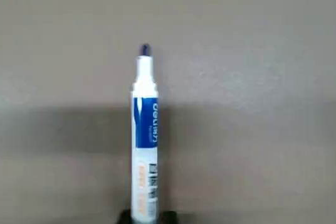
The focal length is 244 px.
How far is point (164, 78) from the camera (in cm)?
14.5
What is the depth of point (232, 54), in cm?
14.2
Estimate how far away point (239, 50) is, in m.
0.142
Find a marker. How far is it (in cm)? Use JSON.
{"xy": [145, 154], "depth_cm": 13.7}
